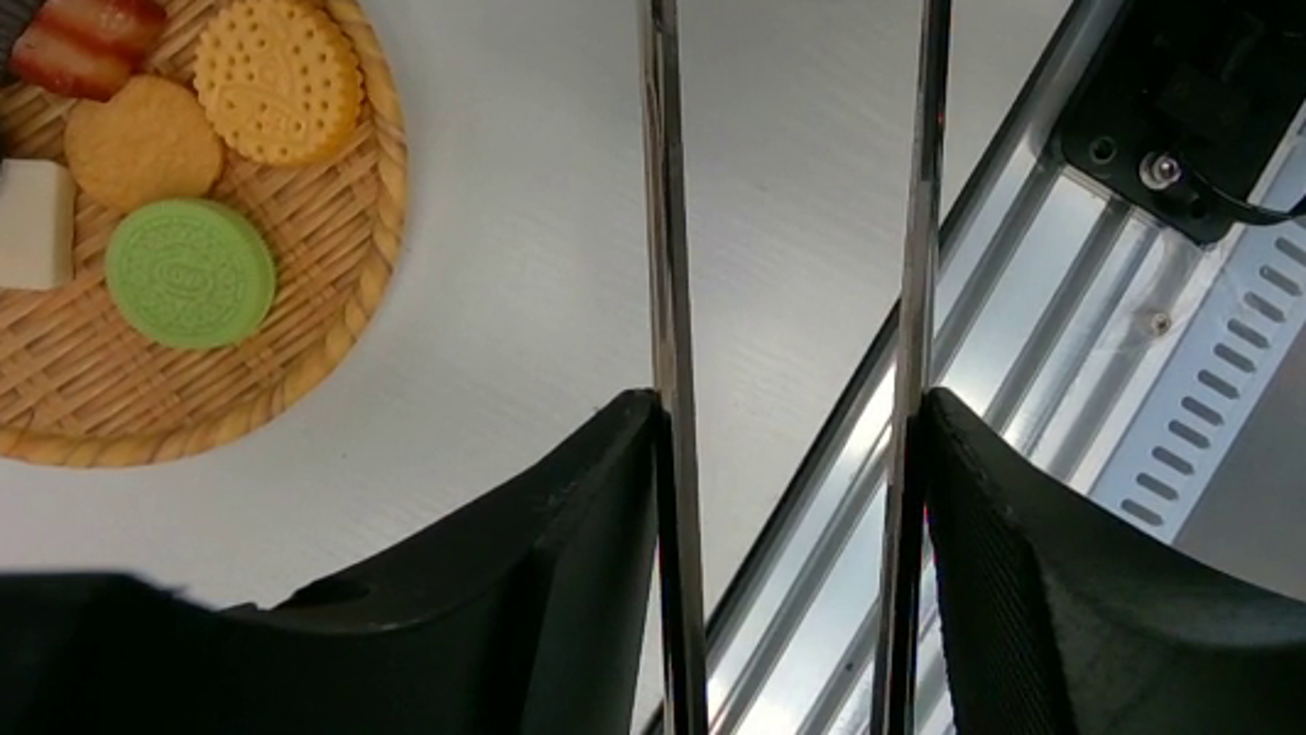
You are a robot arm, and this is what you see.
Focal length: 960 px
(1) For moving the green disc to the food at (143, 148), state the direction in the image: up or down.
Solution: Up.
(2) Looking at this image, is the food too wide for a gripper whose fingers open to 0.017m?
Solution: Yes.
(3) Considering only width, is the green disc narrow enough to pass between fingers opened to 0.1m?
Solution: Yes.
